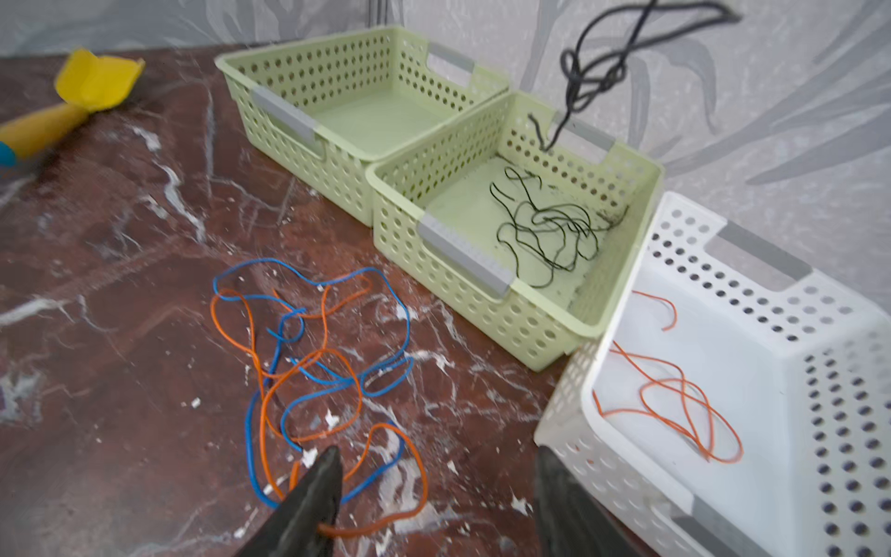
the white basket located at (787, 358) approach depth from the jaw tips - 7.9 in
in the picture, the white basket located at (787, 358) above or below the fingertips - above
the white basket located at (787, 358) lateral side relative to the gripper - right
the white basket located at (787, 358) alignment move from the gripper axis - 14.5 in right; 5.0 in down
